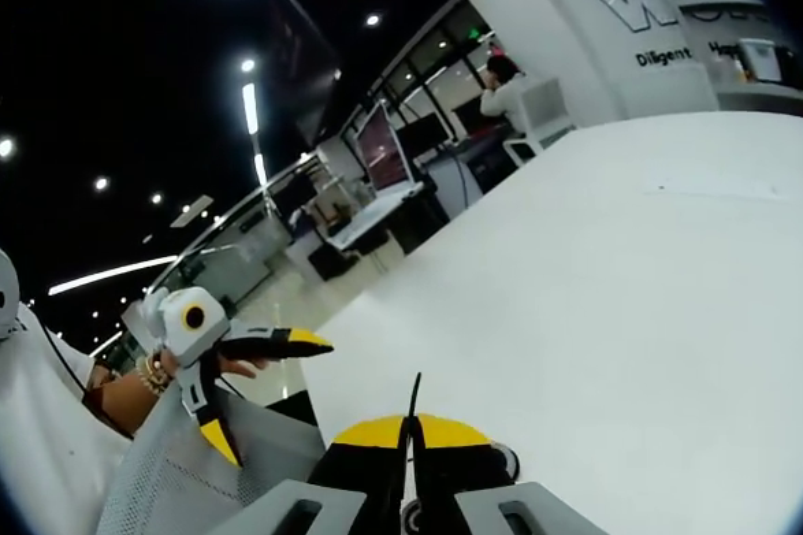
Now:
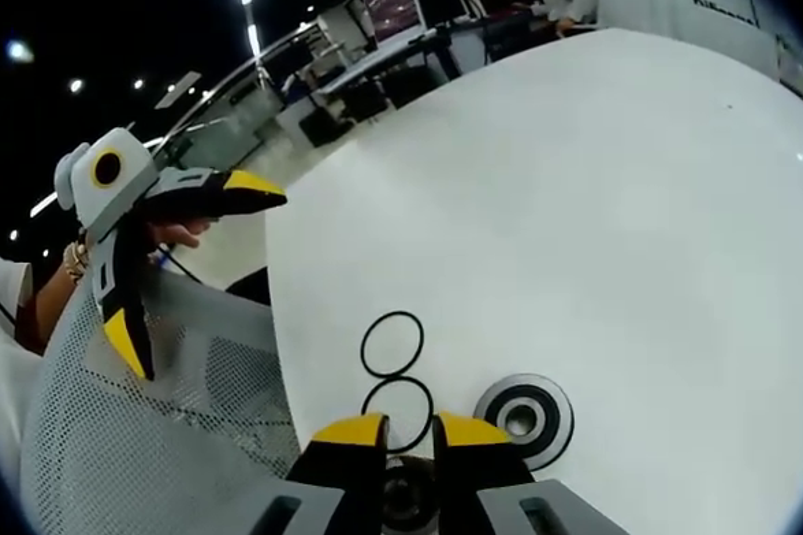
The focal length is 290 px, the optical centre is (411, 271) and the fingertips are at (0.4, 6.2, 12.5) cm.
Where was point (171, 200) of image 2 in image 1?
[243, 344]
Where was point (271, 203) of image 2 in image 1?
[321, 351]
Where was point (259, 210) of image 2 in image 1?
[312, 355]
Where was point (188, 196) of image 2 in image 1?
[257, 343]
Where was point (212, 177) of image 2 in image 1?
[276, 331]
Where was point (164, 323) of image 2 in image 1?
[239, 432]
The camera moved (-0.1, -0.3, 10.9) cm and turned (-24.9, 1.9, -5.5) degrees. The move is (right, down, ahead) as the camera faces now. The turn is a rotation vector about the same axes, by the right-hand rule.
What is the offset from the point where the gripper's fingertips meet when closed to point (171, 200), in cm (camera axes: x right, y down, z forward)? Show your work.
In image 1: (243, 344)
Lens distortion: too large to triangulate
Depth ≈ 16.3 cm
Right of the camera ≈ -18.7 cm
Down from the camera ≈ -5.5 cm
Offset = (right, down, depth) - fingertips = (-18.7, -5.5, 16.3) - (0.4, 6.2, 12.5) = (-19.1, -11.7, 3.8) cm
Between the fingers? no
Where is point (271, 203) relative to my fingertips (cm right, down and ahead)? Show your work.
In image 1: (321, 351)
Lens distortion: too large to triangulate
Depth ≈ 17.6 cm
Right of the camera ≈ -9.5 cm
Down from the camera ≈ -4.6 cm
Offset = (right, down, depth) - fingertips = (-9.5, -4.6, 17.6) - (0.4, 6.2, 12.5) = (-9.9, -10.8, 5.1) cm
Between the fingers? no
